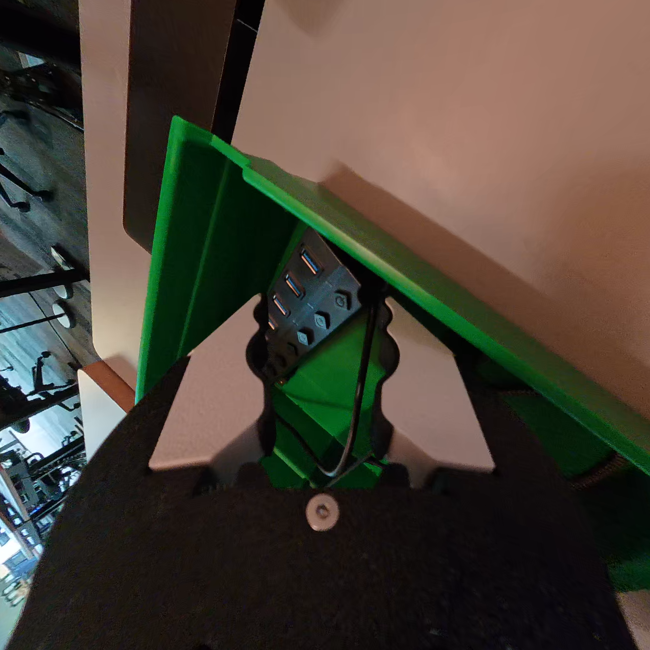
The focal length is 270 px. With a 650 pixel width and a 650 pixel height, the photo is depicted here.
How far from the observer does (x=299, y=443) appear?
250 millimetres

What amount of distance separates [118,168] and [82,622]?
0.354m

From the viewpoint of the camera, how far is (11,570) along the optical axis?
3607mm

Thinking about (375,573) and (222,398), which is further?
(222,398)

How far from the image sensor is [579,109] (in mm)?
123

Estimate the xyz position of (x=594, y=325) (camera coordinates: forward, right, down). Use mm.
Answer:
(149, 147, 0)

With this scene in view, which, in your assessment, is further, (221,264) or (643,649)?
(643,649)

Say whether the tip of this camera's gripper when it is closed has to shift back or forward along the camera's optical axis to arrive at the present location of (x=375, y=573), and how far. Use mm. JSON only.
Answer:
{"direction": "back", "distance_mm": 110}

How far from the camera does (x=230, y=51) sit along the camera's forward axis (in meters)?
0.185

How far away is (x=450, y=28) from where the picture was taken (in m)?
0.132

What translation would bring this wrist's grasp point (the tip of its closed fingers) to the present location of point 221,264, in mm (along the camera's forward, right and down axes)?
(19, -65, -24)

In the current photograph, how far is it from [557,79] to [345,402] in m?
0.237

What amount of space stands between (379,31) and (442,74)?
0.138 feet

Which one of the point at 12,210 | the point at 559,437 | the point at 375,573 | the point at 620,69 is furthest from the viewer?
the point at 12,210

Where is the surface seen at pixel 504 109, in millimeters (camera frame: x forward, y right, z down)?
(134, 88, -106)

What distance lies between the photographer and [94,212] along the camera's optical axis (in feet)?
1.047

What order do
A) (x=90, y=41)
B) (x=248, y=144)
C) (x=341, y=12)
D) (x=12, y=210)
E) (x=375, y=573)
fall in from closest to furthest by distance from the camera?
(x=375, y=573) → (x=341, y=12) → (x=248, y=144) → (x=90, y=41) → (x=12, y=210)

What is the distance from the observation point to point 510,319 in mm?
167

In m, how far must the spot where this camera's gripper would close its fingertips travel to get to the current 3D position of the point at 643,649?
0.354

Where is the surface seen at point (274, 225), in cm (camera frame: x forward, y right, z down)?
(18.6, -3.4, -6.8)

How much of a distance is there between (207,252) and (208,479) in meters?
0.127

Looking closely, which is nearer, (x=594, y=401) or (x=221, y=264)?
(x=594, y=401)

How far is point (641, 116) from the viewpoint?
0.116m

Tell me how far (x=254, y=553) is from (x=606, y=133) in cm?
20.0

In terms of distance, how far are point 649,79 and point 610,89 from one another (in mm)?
12

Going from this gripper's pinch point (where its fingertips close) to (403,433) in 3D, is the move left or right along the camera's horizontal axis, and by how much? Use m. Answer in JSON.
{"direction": "right", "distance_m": 0.020}

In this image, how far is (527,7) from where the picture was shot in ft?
0.391
